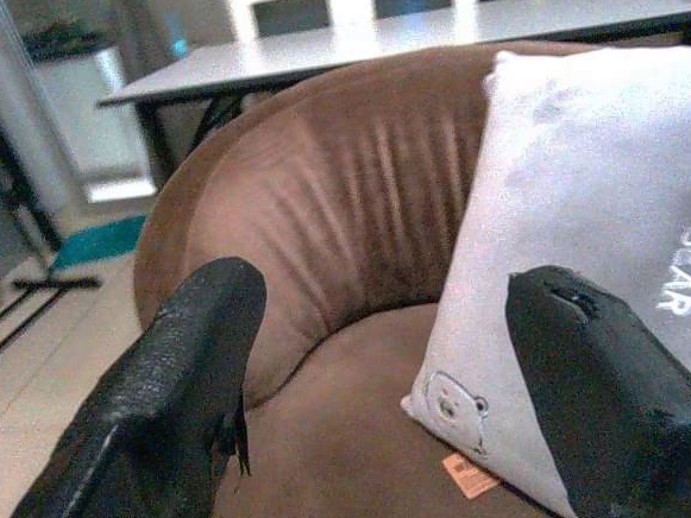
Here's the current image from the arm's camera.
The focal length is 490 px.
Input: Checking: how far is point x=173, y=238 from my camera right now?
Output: 0.588 metres.
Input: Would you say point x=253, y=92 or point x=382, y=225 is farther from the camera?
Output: Point x=253, y=92.
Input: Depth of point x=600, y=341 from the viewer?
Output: 0.071 metres.
